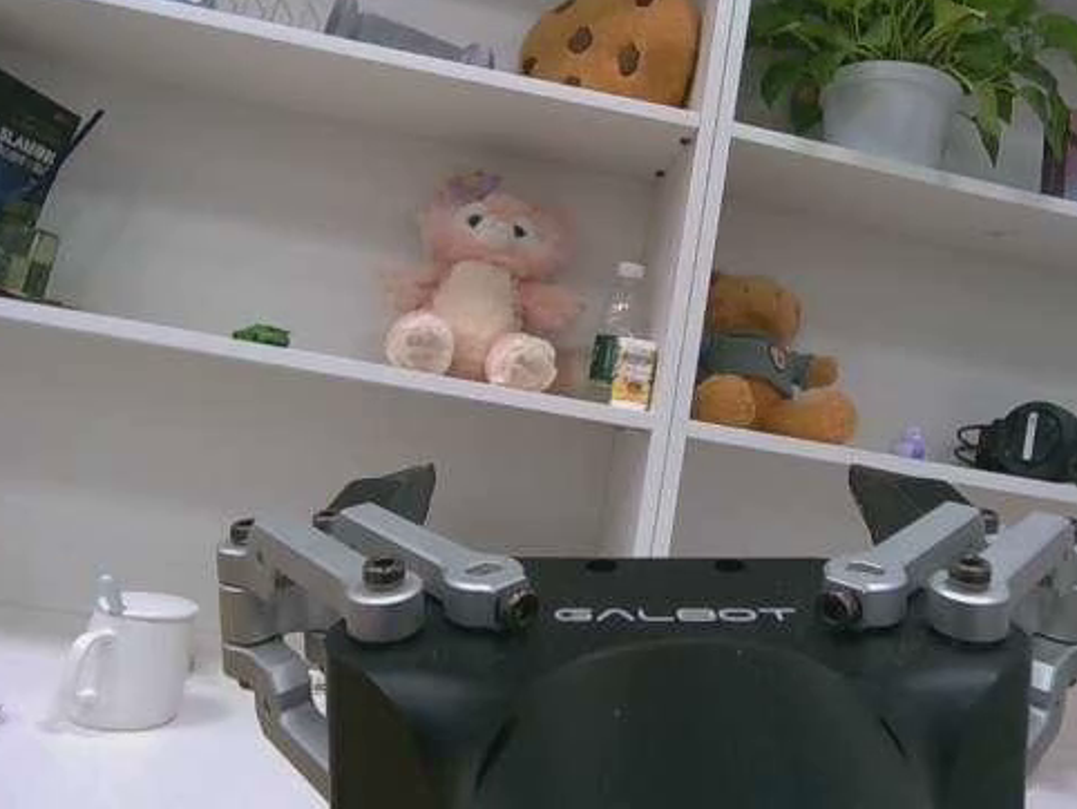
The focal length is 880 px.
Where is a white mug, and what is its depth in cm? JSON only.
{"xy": [128, 655], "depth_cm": 74.2}
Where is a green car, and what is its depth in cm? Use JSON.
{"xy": [260, 334], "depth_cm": 95.5}
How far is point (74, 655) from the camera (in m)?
0.717
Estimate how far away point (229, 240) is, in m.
1.131
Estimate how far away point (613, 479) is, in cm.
113.2
